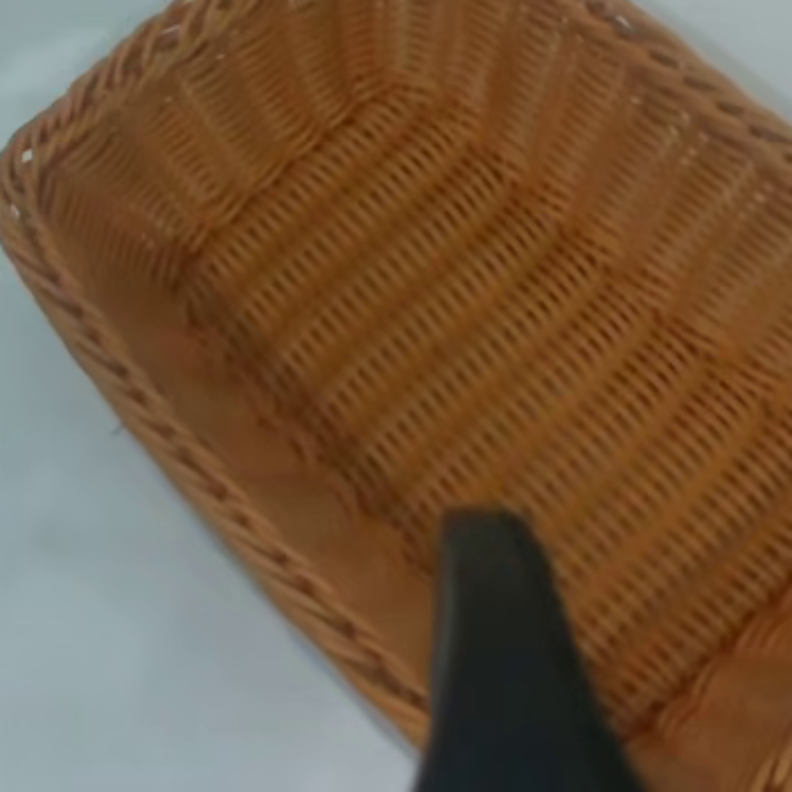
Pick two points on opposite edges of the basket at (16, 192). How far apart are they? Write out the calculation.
True size ≈ 20.9 cm
Opposite edges: (273, 601), (784, 123)
Size in pixels = √((784 - 273)² + (601 - 123)²) = 700 px
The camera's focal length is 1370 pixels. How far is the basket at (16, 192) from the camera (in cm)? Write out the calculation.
Distance = focal length × true size / size in pixels = 1370 × 20.9 / 700 = 40.9 cm
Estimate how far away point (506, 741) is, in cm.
8.7
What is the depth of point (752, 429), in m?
0.450
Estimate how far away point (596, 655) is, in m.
0.427
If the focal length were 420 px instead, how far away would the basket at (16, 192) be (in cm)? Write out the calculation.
Distance = focal length × true size / size in pixels = 420 × 20.9 / 700 = 12.5 cm
